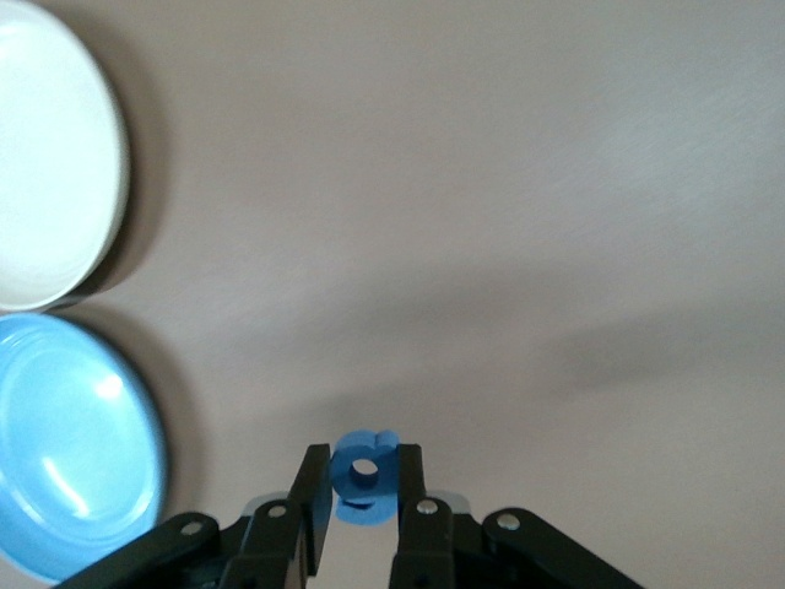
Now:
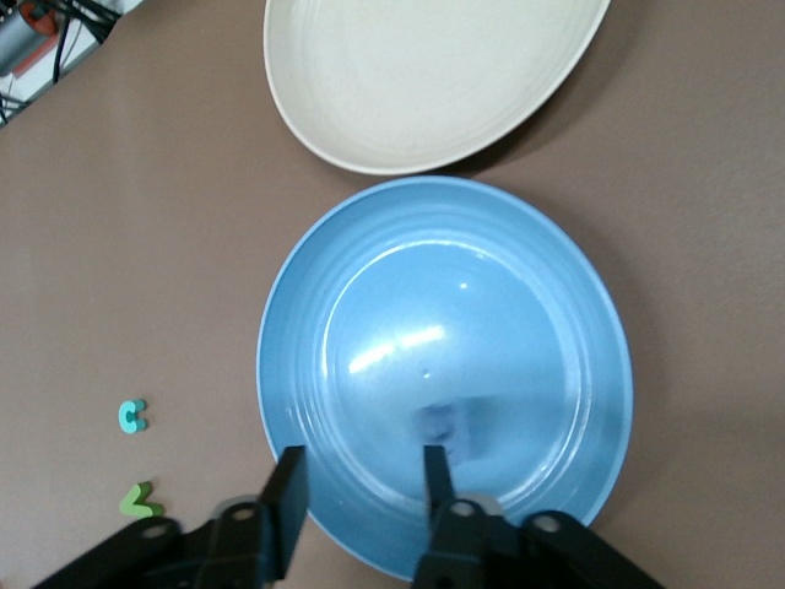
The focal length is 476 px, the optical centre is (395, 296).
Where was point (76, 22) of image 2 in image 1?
out of view
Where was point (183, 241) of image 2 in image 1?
out of view
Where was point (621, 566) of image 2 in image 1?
on the gripper
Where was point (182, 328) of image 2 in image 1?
out of view
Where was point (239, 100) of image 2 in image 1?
out of view
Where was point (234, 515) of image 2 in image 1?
on the gripper
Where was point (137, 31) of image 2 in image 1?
out of view
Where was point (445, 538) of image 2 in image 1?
on the gripper
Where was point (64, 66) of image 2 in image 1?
out of view
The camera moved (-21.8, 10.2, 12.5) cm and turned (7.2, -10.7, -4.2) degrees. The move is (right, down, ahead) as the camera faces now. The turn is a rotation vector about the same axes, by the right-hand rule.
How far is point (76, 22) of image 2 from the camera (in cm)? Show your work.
Same point in image 1: out of view, so can't triangulate
Depth by eye: about 42.6 cm
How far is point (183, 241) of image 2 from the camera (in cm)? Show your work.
Same point in image 1: out of view, so can't triangulate
Depth by eye: about 35.0 cm
